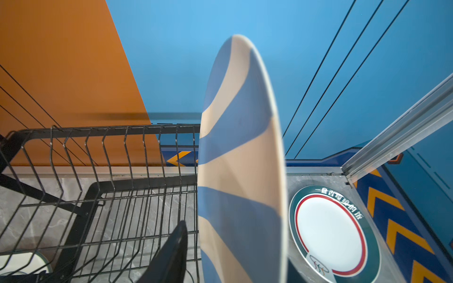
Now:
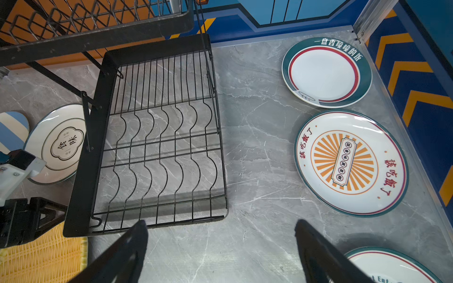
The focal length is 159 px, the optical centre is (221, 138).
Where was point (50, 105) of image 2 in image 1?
out of view
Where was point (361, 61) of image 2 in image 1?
[362, 222]
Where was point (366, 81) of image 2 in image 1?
[374, 253]
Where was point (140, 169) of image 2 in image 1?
out of view
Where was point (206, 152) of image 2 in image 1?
out of view
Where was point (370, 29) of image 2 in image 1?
[357, 174]
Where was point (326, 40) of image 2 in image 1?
[326, 190]
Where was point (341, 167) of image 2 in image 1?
out of view
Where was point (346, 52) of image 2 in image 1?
[346, 206]
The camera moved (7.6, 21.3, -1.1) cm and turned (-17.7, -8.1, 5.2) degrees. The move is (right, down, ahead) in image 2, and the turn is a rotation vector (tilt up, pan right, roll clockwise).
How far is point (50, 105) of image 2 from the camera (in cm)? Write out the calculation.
Same point in image 1: out of view, so can't triangulate
Depth by eye ≈ 47.3 cm
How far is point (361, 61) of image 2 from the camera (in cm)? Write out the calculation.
Same point in image 1: (362, 222)
Lens distortion: small, but non-square pixels can throw off triangulation
Depth by eye ≈ 38.7 cm
